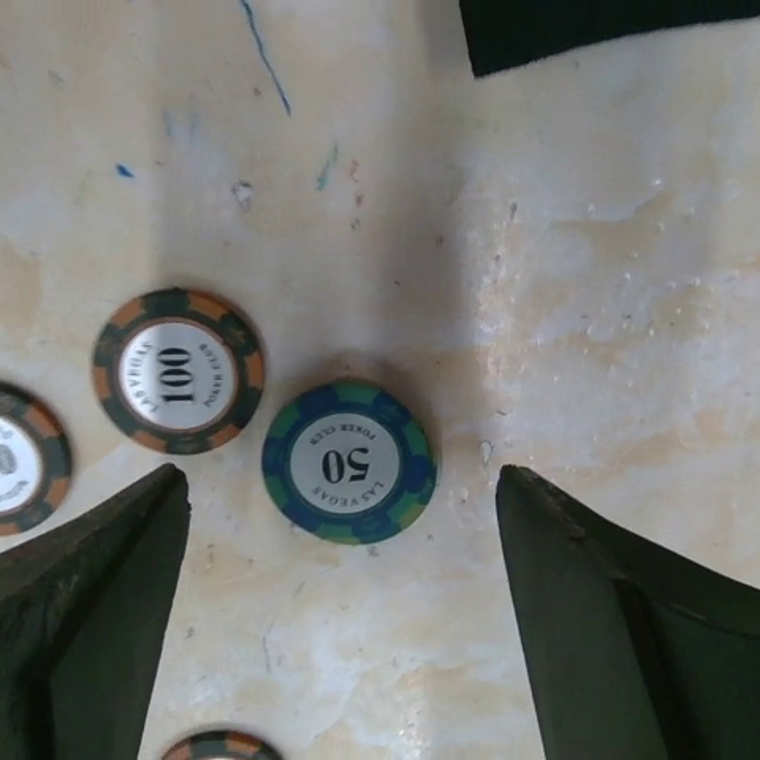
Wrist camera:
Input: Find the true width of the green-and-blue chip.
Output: 4.0 cm.
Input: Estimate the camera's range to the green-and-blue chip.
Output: 16.5 cm.
